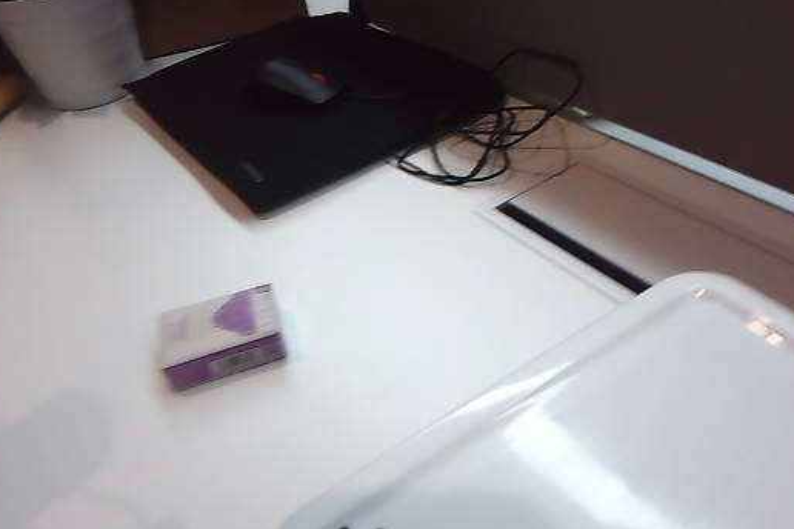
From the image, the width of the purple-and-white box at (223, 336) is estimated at 7.6 centimetres.
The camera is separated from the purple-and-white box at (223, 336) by 44.8 centimetres.
